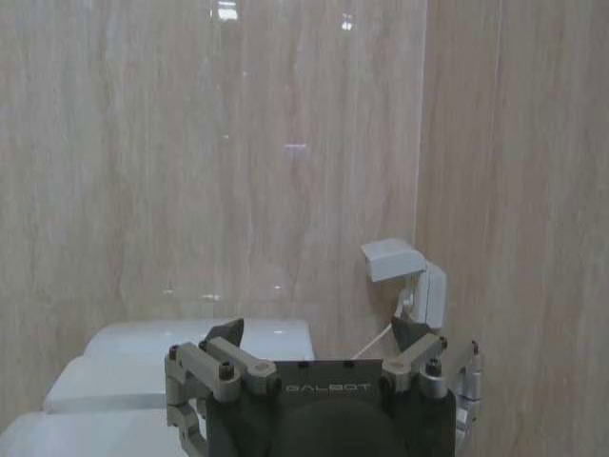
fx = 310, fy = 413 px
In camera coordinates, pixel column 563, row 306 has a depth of 14.4 in.
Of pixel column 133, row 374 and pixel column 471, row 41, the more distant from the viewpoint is pixel column 471, row 41.
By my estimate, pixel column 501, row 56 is 18.8 in from the camera.
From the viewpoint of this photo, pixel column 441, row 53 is 25.7 in away.
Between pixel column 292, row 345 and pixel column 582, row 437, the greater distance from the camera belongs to pixel column 292, row 345.
